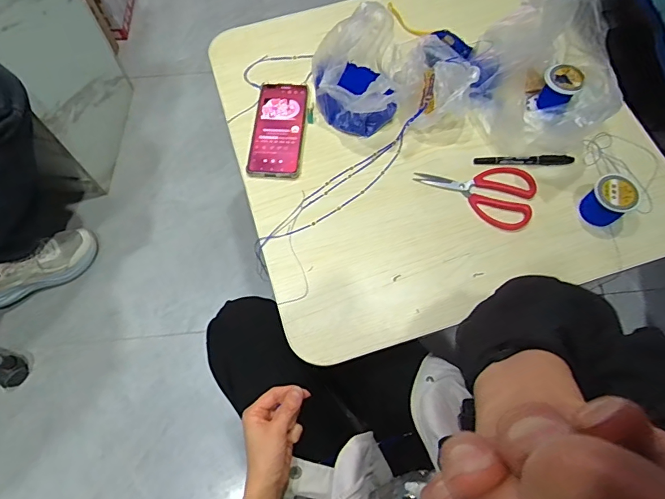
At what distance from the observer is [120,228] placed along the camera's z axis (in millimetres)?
1180

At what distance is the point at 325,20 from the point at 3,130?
1.922ft

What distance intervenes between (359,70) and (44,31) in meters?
0.686

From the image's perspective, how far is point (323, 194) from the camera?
637 mm

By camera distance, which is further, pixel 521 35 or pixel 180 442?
pixel 180 442

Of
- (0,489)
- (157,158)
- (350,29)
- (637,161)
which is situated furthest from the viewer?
(157,158)

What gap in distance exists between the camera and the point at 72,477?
965mm

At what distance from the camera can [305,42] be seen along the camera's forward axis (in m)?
0.758

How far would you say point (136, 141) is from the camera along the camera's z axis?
1293 millimetres

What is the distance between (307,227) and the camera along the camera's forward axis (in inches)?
24.14

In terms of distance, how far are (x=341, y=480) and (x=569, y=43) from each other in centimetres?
64.6

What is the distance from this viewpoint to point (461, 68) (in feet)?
2.090

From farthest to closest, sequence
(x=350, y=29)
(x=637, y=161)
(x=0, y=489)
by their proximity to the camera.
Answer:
(x=0, y=489)
(x=637, y=161)
(x=350, y=29)

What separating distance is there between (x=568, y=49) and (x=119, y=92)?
1.131 m

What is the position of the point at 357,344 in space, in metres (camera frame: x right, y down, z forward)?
(0.031, 0.117, 0.550)

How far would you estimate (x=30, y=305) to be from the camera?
1.080 m

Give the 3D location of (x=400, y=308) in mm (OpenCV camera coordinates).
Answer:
(87, 75, 569)

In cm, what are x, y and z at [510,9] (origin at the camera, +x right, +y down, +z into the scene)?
(23.5, -31.8, 59.1)

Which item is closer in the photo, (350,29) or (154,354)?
(350,29)

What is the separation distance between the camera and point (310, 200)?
0.632 meters

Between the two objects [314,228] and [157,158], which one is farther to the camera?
[157,158]

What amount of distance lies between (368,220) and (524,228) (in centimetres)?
21.1

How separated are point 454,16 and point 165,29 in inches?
46.97
